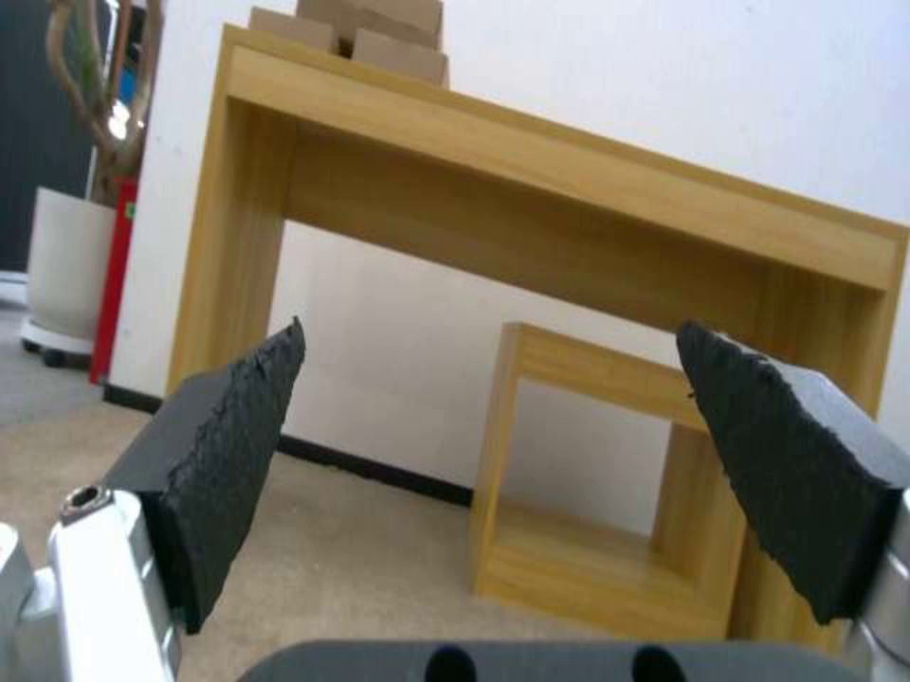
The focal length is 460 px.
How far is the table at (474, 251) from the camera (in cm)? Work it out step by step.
Actual size ≈ 136.8 cm
Edge pixels: (195, 207), (893, 318)
Size in pixels = √((893 - 195)² + (318 - 207)²) = 707 px
Distance = focal length · actual size / size in pixels = 460 · 136.8 / 707 = 89.0 cm
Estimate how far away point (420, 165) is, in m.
1.230
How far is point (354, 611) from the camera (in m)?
0.881
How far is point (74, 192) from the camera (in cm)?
244.6
